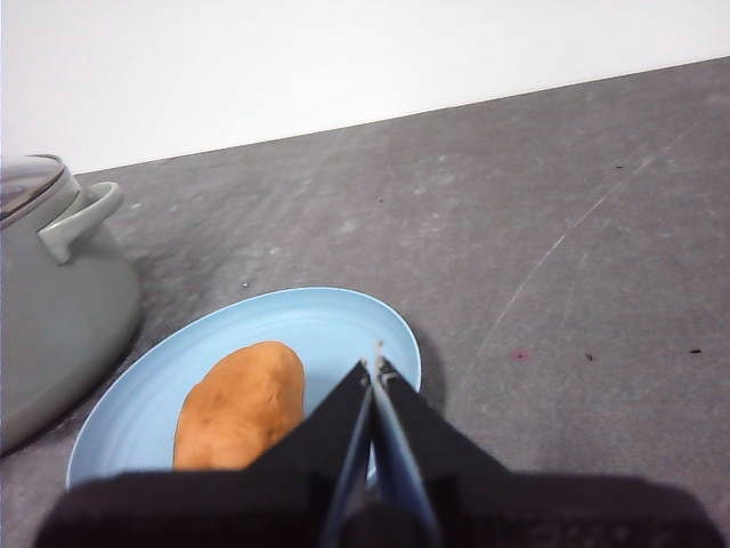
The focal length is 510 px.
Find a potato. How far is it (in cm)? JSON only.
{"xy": [246, 404], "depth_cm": 23.9}
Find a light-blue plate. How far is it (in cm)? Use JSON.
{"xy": [333, 325], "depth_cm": 35.3}
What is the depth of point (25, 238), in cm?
30.9
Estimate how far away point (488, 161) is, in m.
0.547
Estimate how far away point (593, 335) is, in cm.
30.0
